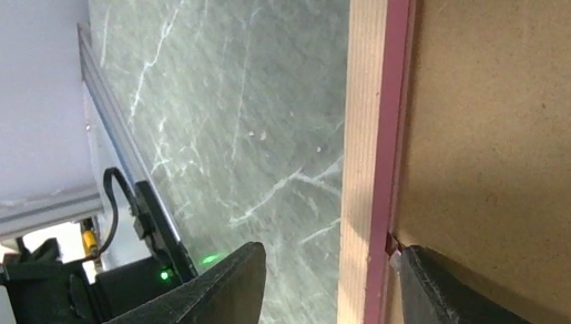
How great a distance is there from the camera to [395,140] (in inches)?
5.51

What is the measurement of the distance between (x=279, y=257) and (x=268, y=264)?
18 millimetres

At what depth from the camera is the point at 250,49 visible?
9.19 inches

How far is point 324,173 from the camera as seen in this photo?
20.2 cm

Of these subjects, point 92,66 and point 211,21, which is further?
point 92,66

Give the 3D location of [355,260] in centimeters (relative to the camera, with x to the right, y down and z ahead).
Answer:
(2.4, 3.3, 16.1)

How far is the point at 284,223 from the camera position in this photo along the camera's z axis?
0.247 m

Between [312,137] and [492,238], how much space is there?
0.100 metres

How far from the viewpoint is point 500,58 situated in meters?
0.106

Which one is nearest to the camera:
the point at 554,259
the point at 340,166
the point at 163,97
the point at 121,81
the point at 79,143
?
the point at 554,259

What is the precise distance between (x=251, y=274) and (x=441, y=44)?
7.7 cm

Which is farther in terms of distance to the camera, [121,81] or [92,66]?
[92,66]

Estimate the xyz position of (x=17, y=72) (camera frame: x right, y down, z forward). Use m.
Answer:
(-0.285, -0.094, 0.564)

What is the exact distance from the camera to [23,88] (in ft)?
1.917

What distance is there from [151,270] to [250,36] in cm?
27.1

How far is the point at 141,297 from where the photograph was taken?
413 millimetres

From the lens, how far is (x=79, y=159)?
71.6 centimetres

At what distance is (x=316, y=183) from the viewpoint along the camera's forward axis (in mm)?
211

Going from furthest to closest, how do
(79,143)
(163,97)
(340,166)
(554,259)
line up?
(79,143) > (163,97) > (340,166) > (554,259)

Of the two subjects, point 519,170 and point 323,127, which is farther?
point 323,127

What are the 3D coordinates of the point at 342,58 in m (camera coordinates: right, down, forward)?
(0.021, -0.037, 0.174)

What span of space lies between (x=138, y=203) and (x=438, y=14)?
0.408 meters
